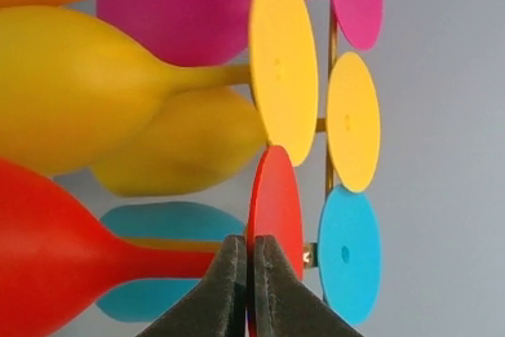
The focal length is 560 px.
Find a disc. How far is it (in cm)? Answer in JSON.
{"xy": [353, 122], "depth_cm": 30.3}
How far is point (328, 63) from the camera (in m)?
0.29
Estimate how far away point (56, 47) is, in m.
0.22
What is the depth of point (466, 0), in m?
0.41
